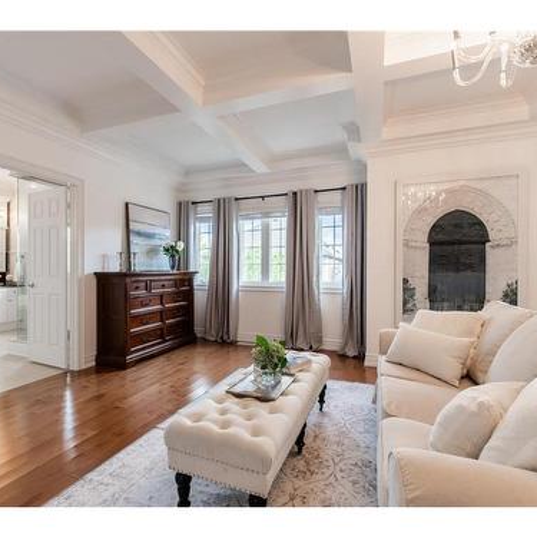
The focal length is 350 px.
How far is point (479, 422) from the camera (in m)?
1.154
